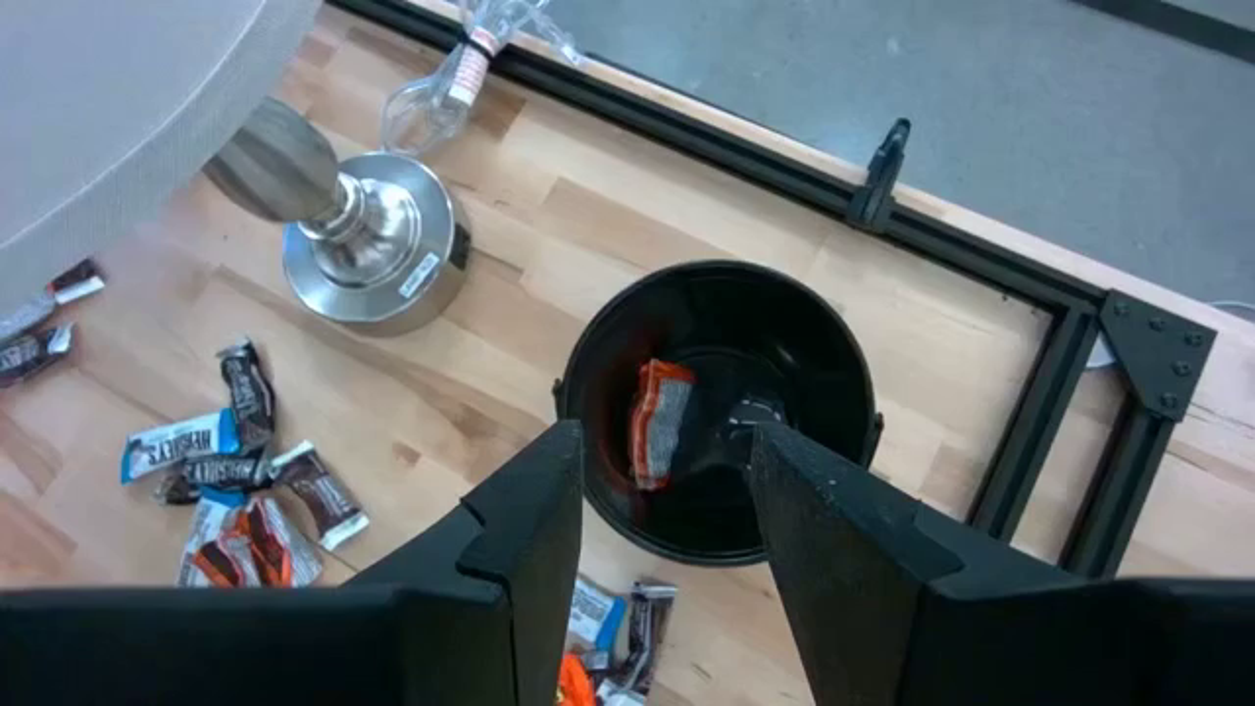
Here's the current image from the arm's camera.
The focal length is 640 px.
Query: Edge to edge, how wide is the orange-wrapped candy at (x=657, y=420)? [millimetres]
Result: 33 millimetres wide.
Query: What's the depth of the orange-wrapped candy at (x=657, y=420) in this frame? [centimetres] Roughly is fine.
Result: It's roughly 40 centimetres from the lens.
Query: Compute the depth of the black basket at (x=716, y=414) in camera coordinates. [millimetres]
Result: Close to 414 millimetres.
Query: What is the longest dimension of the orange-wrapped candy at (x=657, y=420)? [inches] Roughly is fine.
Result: Roughly 3 inches.
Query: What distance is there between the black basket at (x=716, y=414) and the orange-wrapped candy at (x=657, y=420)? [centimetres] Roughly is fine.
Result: Roughly 4 centimetres in a straight line.
